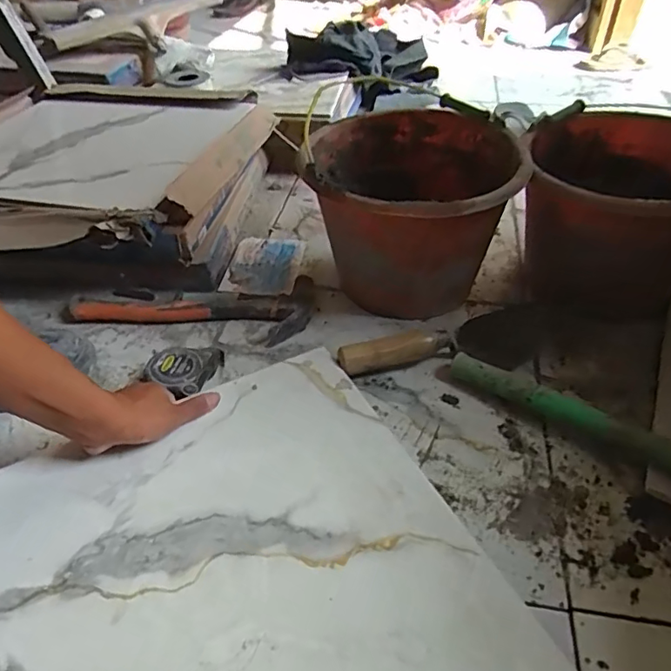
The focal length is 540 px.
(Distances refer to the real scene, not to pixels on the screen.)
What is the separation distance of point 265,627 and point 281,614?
0.015m

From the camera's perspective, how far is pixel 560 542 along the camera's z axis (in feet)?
1.620

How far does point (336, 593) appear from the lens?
1.442 feet

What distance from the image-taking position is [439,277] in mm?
670

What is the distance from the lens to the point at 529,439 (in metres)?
0.581

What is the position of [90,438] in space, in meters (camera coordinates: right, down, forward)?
(-0.222, 0.093, 0.488)

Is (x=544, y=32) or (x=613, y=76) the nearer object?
(x=613, y=76)

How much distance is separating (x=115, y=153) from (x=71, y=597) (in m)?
0.617

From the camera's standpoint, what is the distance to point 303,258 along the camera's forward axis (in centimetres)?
84.6

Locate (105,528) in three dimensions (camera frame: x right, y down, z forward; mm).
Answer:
(-204, 172, 479)

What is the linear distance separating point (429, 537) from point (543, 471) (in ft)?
0.509

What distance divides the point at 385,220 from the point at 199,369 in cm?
27.3

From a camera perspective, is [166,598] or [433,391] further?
[433,391]

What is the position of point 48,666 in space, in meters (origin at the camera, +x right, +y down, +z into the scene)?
(-0.212, 0.244, 0.398)

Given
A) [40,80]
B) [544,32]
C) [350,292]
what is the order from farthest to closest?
[544,32]
[40,80]
[350,292]

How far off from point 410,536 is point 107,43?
1305 mm

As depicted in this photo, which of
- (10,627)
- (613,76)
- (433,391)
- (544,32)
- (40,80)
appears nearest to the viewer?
(10,627)

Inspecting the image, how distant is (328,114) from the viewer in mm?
1021

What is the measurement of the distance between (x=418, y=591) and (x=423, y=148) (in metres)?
0.609

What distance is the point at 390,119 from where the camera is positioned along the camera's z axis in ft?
2.649

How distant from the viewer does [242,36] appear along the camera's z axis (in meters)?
2.135

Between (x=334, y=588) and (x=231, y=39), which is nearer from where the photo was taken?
(x=334, y=588)

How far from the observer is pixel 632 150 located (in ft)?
2.667
